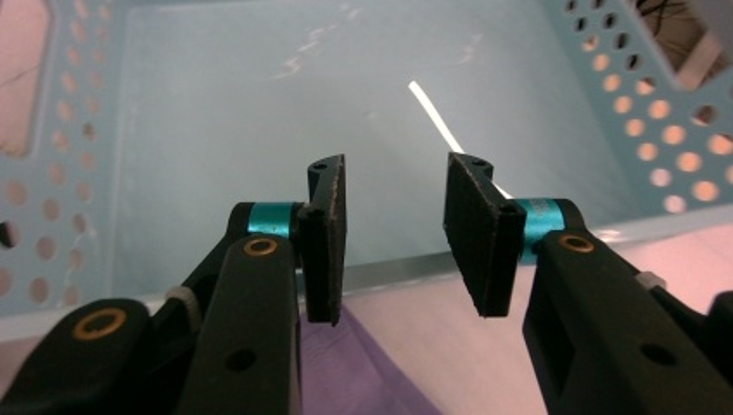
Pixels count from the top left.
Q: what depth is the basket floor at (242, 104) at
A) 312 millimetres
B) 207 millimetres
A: B) 207 millimetres
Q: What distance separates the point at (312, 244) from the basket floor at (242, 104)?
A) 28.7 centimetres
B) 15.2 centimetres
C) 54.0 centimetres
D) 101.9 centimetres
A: B) 15.2 centimetres
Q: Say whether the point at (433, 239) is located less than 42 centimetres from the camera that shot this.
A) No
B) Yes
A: B) Yes
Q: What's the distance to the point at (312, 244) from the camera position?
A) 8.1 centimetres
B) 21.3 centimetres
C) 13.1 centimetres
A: A) 8.1 centimetres
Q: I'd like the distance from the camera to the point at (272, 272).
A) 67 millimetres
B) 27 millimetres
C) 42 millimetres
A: A) 67 millimetres
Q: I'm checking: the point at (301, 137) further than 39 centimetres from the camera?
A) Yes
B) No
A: B) No
